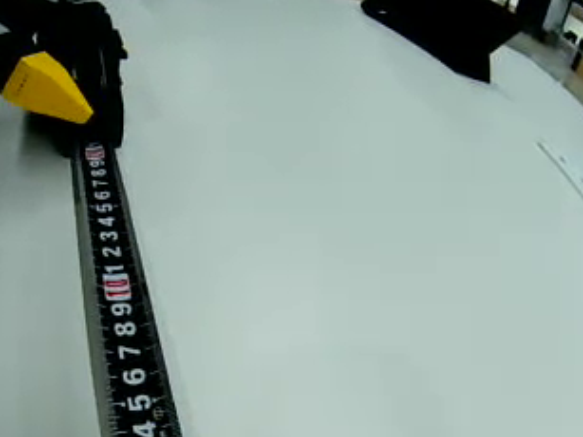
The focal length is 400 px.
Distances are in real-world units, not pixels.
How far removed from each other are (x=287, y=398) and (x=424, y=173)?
0.629 ft

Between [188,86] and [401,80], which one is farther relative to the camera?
[401,80]

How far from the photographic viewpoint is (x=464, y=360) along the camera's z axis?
0.576ft

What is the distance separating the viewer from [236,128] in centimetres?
25.8

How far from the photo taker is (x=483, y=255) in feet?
0.764

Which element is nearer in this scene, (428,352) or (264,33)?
(428,352)

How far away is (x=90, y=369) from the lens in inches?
5.06

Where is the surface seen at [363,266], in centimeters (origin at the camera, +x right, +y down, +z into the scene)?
(3.6, 2.2, 19.7)

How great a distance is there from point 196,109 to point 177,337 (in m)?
0.173

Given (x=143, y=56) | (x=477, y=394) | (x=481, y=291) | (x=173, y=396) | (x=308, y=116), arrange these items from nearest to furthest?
(x=173, y=396)
(x=477, y=394)
(x=481, y=291)
(x=308, y=116)
(x=143, y=56)

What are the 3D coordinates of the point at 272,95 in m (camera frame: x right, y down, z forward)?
(-0.010, -0.094, 0.300)

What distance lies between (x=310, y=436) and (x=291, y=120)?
0.676ft

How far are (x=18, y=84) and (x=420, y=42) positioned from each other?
1.717 feet

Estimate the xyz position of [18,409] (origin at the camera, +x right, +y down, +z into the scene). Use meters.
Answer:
(-0.099, 0.067, 0.109)

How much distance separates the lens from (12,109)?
0.247 metres

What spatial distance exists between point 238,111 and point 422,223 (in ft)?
0.460

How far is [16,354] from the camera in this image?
124mm

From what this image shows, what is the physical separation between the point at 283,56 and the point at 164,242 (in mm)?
257

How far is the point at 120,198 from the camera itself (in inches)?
7.27

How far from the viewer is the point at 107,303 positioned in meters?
0.141

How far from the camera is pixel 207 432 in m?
0.124

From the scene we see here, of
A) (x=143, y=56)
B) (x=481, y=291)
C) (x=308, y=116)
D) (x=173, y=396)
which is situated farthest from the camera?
(x=143, y=56)

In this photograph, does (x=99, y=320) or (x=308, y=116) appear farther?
(x=308, y=116)
